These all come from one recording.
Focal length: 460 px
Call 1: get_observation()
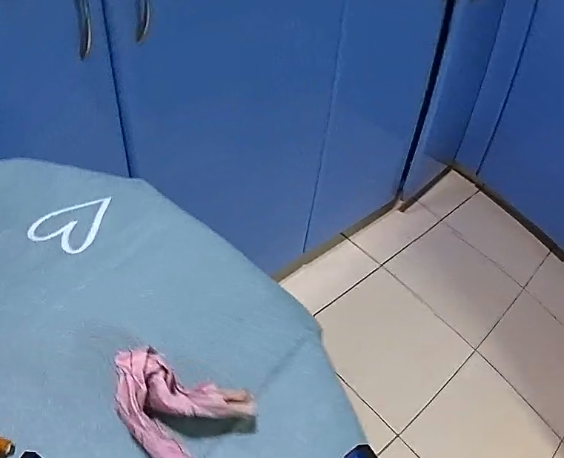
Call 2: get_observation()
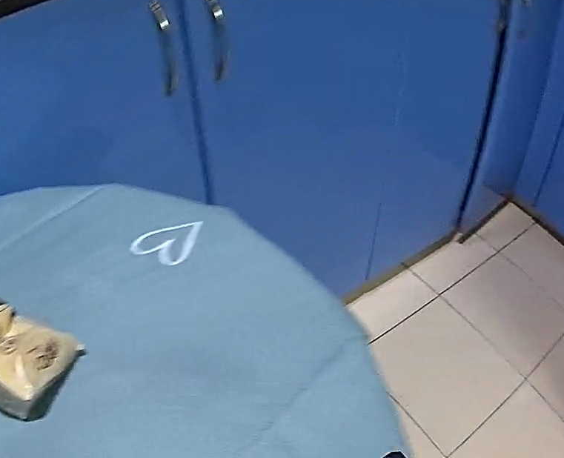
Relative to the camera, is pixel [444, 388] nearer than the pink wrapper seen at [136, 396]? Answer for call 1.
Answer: No
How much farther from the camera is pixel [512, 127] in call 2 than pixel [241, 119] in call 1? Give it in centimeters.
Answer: 47.4 cm
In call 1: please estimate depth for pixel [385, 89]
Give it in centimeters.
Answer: 85.8 cm
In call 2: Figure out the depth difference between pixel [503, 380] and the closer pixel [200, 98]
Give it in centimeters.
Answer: 38.4 cm
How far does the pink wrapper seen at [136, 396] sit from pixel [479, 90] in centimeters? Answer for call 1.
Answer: 135.6 cm
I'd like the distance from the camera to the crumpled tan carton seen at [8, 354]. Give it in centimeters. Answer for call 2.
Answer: 20.0 cm
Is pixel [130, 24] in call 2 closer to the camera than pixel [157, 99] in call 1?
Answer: Yes
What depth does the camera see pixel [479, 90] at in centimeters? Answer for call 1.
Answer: 123.1 cm
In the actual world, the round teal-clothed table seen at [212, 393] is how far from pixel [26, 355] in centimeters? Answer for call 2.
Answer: 10.1 cm
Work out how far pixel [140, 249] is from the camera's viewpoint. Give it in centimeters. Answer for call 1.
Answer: 22.4 cm
